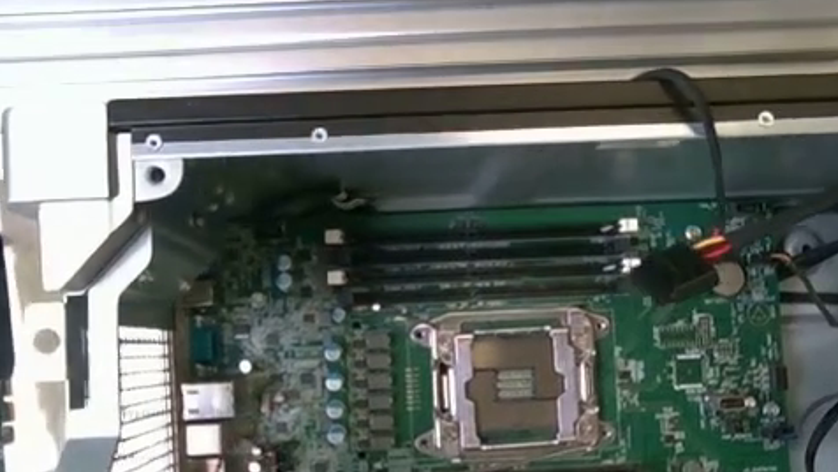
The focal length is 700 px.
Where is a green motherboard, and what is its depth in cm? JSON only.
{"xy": [456, 381], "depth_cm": 35.3}
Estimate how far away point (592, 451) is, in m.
0.36
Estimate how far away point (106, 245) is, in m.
0.21
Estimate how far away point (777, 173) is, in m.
0.28
